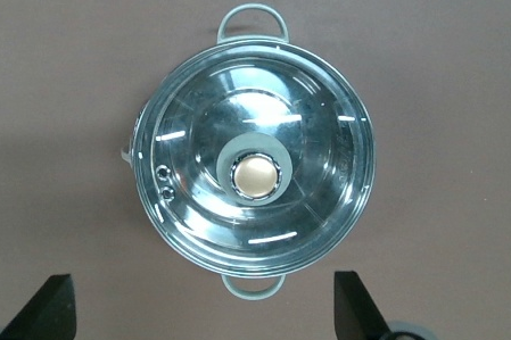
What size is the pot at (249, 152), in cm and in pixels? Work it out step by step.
Actual span: about 24.0 cm
Edge pixels: (169, 244), (337, 73)
Apparent span = sqrt((337 - 169)^2 + (244 - 73)^2) = 240 px
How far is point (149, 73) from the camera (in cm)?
56.0
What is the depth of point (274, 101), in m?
0.537
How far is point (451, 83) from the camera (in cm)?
56.0
